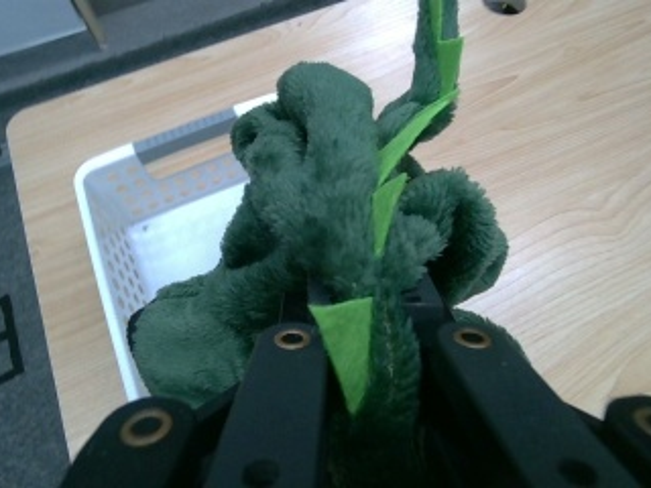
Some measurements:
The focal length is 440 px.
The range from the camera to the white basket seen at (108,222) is 33 cm.
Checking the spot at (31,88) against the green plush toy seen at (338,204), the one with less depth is the green plush toy seen at (338,204).
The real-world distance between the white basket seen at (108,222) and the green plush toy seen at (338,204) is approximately 29 cm.
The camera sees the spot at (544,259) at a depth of 36 cm.
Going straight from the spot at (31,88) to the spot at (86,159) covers 110 cm.
